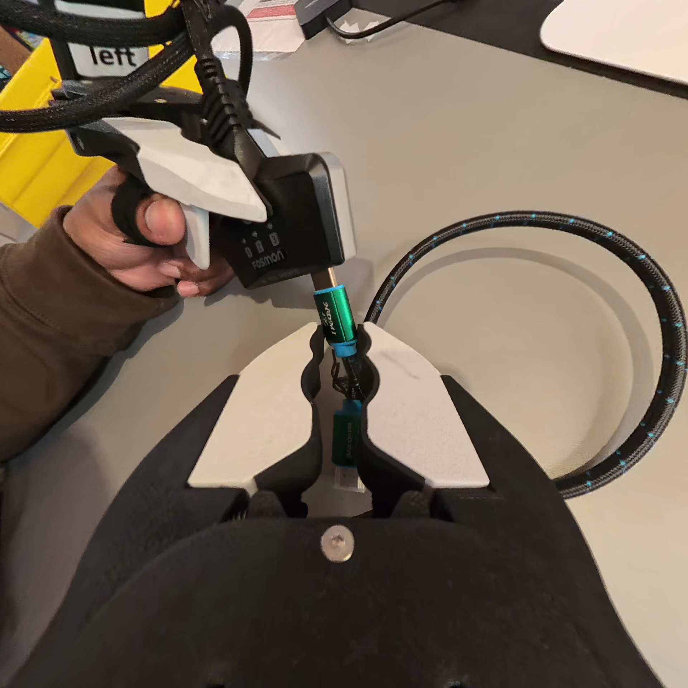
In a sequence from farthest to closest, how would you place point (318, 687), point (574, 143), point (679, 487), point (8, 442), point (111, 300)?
point (8, 442) → point (111, 300) → point (574, 143) → point (679, 487) → point (318, 687)

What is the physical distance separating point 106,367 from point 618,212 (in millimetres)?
396

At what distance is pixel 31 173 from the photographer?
0.28 metres

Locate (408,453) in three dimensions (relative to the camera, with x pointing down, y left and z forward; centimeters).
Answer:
(2.6, -1.6, 7.0)

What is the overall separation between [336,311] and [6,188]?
0.38m

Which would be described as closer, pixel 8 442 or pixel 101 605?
pixel 101 605

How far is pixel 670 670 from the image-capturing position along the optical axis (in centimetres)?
9.6

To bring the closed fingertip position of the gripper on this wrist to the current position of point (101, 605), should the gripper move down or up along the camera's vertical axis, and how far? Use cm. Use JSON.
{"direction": "down", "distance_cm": 5.0}

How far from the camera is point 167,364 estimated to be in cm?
23.9

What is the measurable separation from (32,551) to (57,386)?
5.09 inches

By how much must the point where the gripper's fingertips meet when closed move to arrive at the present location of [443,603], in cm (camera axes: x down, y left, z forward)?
(4.7, -1.6, -10.1)

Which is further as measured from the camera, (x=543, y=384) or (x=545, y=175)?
(x=545, y=175)

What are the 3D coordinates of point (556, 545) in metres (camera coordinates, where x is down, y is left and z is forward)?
(0.037, -0.039, 0.053)

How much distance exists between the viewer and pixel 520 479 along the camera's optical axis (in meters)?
0.06

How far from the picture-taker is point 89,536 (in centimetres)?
21.0

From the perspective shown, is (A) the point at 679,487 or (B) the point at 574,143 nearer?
(A) the point at 679,487

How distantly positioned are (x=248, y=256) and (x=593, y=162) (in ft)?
0.64

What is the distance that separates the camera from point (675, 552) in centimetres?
10.4

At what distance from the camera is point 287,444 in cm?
7.1

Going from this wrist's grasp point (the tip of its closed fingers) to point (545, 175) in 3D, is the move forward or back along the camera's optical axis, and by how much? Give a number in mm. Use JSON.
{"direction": "forward", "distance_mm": 24}

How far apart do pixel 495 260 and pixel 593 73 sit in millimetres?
139

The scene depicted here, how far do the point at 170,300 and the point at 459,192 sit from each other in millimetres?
241

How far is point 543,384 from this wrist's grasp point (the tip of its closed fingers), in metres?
0.10

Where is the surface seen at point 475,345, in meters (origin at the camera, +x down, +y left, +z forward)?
(0.001, -0.070, 0.153)

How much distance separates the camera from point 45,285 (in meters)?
0.20

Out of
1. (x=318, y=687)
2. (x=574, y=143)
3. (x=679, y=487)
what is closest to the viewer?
(x=318, y=687)

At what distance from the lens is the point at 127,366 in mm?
259
